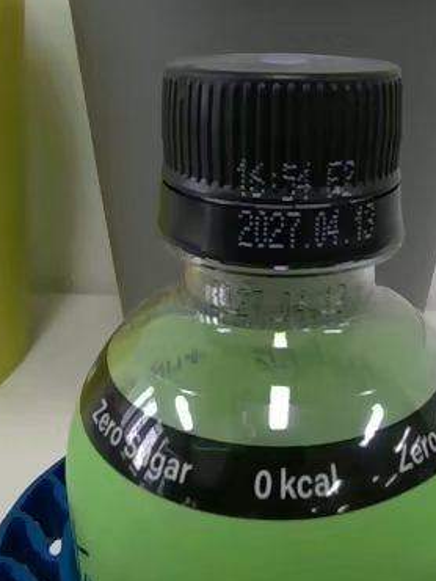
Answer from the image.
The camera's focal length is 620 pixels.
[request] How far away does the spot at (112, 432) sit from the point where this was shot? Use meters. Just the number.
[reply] 0.094
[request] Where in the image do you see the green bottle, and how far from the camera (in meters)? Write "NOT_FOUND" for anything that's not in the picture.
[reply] (278, 567), 0.084 meters
